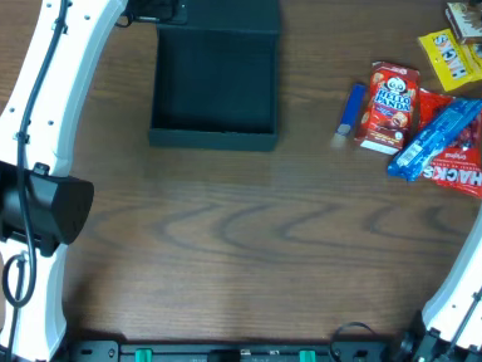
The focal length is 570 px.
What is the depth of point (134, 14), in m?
0.665
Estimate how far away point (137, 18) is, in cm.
67.1
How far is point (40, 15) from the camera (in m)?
0.481
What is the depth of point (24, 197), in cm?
46.5
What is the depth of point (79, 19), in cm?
47.7
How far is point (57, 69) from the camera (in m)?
0.473
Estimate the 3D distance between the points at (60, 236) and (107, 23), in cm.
19.7
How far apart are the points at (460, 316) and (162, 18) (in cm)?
48.9
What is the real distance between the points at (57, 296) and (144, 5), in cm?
34.5
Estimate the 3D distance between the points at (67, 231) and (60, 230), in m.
0.020
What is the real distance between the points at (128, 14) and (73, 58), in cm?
20.5
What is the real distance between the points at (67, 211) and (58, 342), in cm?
25.6
